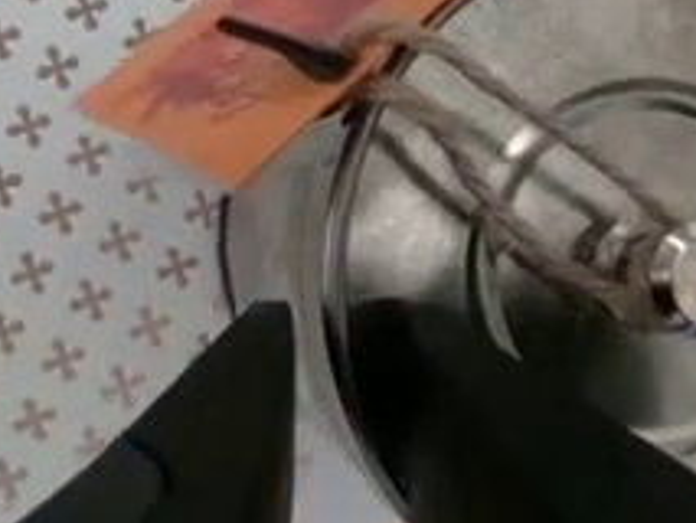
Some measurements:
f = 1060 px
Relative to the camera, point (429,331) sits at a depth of 10 cm.
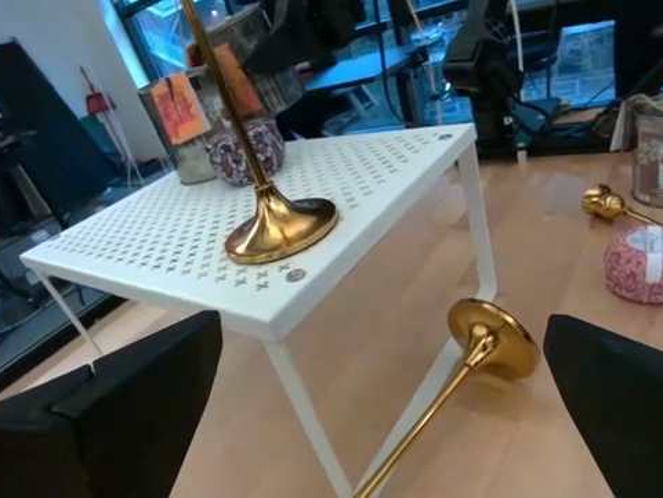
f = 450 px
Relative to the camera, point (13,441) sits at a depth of 5 cm.
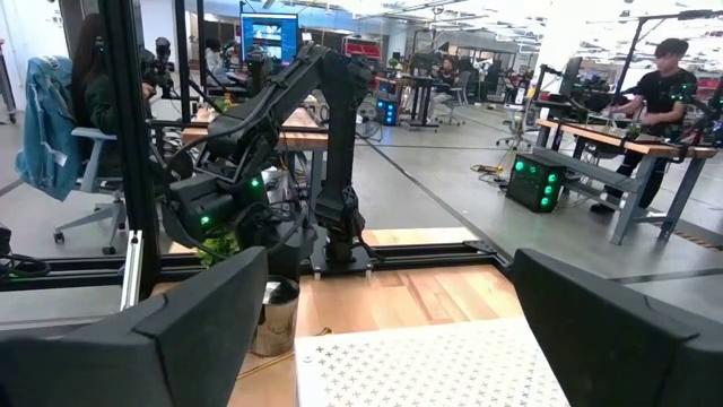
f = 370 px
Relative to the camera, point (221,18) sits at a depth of 373 cm.
